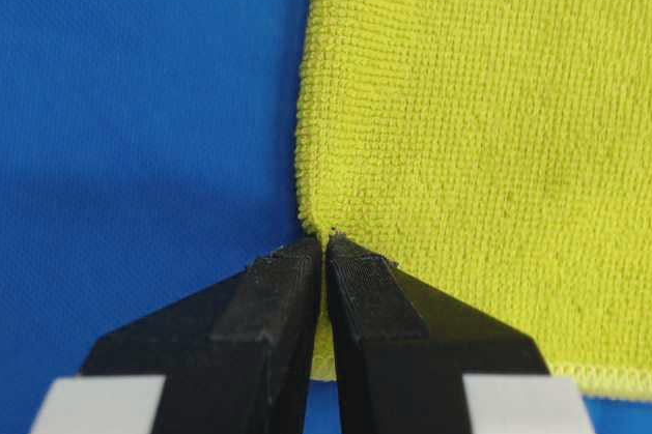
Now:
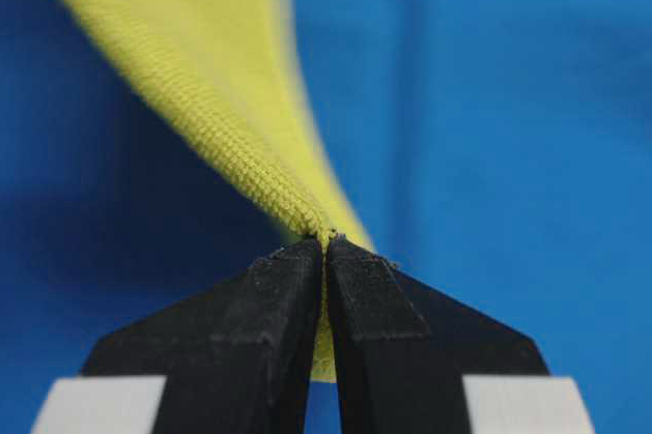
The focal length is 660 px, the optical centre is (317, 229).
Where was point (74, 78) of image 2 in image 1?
out of view
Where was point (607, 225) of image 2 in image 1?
out of view
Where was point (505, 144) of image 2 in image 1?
out of view
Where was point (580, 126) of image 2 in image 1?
out of view
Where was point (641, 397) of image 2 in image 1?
out of view
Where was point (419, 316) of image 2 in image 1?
on the gripper
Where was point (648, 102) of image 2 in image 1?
out of view
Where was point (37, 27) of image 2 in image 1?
out of view
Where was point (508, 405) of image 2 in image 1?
on the gripper
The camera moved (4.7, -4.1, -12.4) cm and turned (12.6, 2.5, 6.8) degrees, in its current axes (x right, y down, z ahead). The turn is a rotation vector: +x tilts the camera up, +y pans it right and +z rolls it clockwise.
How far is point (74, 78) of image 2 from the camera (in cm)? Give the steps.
Same point in image 1: out of view, so can't triangulate
Estimated depth ≈ 27.6 cm
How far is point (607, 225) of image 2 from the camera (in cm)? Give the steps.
Same point in image 1: out of view, so can't triangulate
Estimated depth ≈ 29.6 cm
